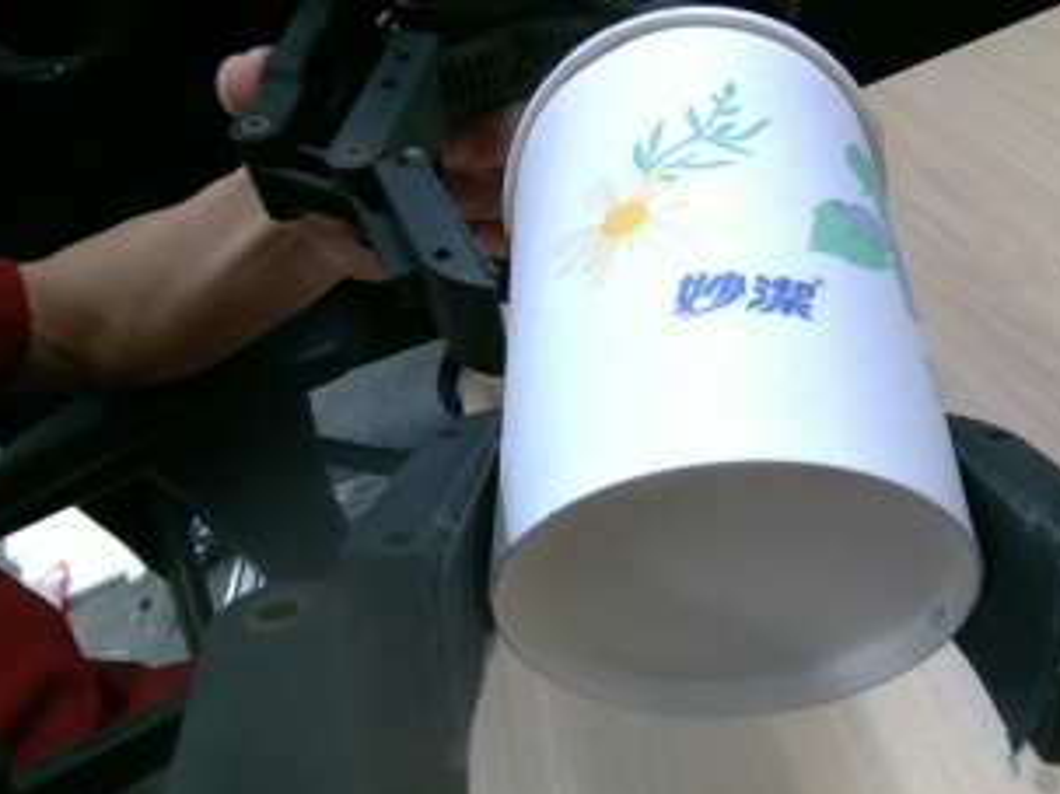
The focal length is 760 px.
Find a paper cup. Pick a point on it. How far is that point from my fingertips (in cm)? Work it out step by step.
Where the fingertips would meet: at (706, 463), depth ≈ 11.2 cm
Paper cup: at (736, 568), depth ≈ 7.1 cm
Forward = object depth − fingertip depth = 7.1 − 11.2 = -4.1 cm
Right of the fingertips ≈ 0.0 cm
Down from the fingertips ≈ 0.7 cm
Distance = √(forward² + right² + down²) = √((-4.1)² + 0.0² + 0.7²) = 4.2 cm
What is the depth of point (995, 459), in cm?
7.9
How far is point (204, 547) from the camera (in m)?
1.32
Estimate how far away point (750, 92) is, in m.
0.09
